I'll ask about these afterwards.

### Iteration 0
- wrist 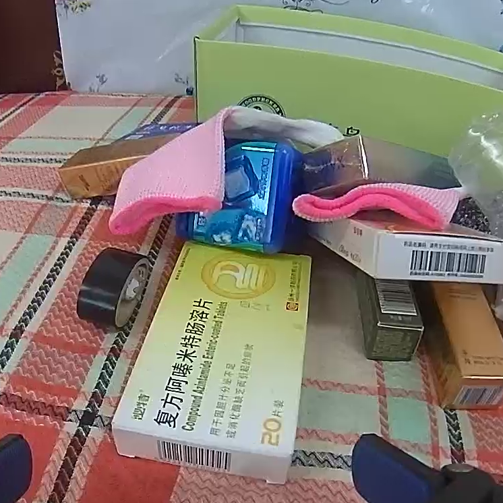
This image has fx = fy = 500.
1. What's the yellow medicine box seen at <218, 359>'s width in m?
0.065
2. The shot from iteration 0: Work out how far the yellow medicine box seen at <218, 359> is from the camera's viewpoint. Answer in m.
0.198

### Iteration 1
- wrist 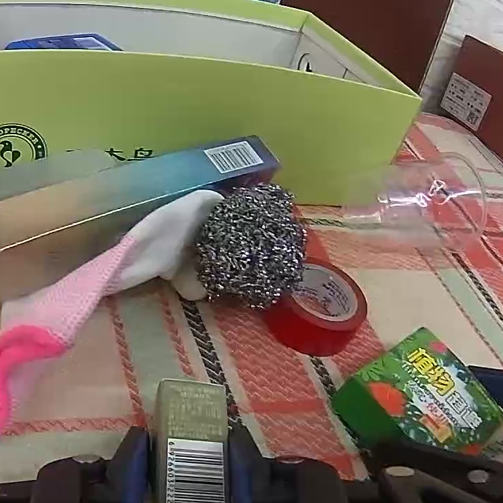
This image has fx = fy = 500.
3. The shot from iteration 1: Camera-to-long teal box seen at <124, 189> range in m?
0.196
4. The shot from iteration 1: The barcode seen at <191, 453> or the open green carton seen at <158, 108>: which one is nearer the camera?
barcode
